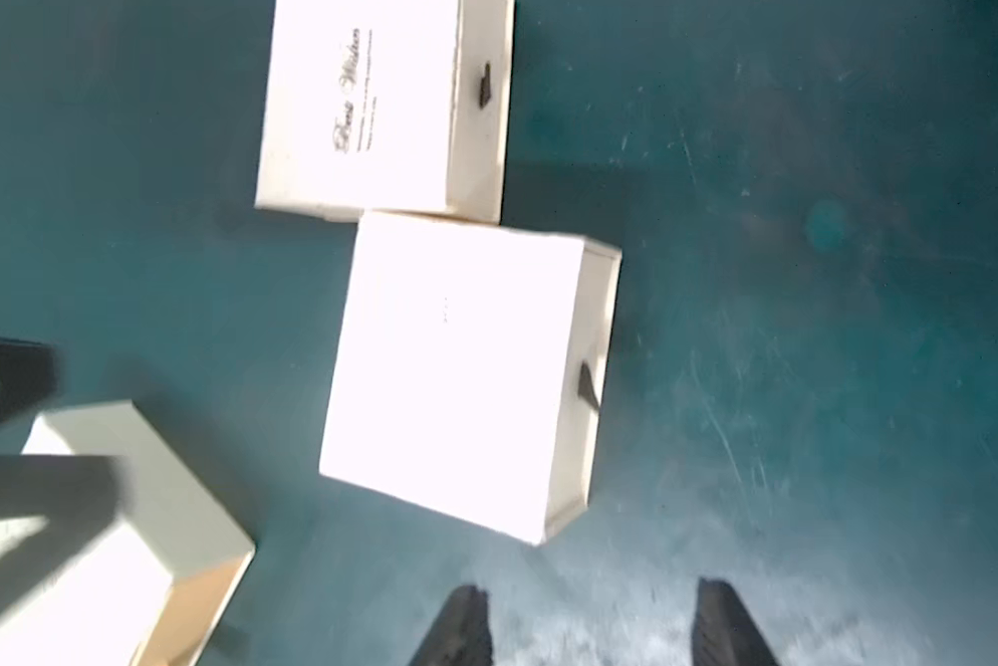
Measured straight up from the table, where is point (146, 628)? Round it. 0.04 m
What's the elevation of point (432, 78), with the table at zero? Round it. 0.04 m
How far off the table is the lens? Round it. 0.22 m
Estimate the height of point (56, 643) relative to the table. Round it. 0.04 m
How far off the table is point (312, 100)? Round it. 0.04 m
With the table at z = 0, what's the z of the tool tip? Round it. 0.12 m
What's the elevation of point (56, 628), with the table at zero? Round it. 0.04 m
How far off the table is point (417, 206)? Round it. 0.04 m
